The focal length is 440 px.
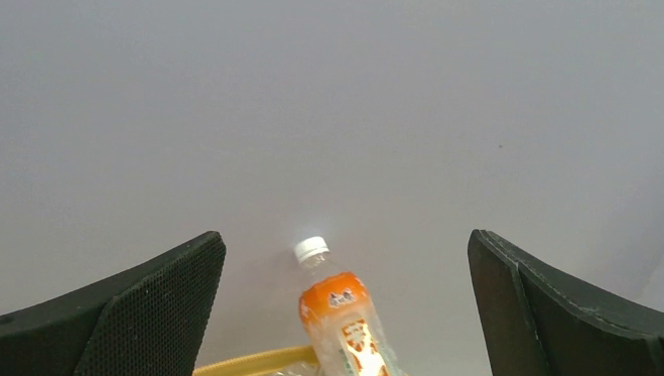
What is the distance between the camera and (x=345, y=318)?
0.357 metres

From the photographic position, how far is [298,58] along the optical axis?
0.338 m

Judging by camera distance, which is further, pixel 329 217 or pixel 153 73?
pixel 329 217

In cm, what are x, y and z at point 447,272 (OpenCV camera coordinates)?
(14.7, 10.7, 54.4)

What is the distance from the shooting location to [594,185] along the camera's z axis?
23.49 inches

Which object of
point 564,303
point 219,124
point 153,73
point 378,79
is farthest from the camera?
point 378,79

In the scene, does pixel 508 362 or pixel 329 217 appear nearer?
pixel 508 362

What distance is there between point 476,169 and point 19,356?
1.509 feet

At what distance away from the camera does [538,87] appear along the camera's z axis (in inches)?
17.76

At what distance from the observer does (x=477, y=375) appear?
71.0 centimetres

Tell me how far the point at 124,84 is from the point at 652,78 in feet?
1.971

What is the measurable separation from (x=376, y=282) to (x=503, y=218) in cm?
18.5

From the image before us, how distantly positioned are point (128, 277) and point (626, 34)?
1.844 ft

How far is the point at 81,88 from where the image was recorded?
0.294 metres

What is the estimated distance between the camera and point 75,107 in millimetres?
298

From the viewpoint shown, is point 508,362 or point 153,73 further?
point 153,73

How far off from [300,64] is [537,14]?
24.1cm

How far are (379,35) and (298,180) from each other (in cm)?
14.1

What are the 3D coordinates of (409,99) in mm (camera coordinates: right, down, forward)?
(71, -81, 394)

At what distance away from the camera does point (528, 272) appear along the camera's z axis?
99mm

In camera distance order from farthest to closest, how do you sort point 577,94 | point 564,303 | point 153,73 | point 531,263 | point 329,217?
point 577,94 > point 329,217 > point 153,73 > point 531,263 > point 564,303

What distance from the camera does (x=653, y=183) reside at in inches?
26.42

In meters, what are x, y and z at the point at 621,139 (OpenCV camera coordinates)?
(0.398, -0.067, 0.568)
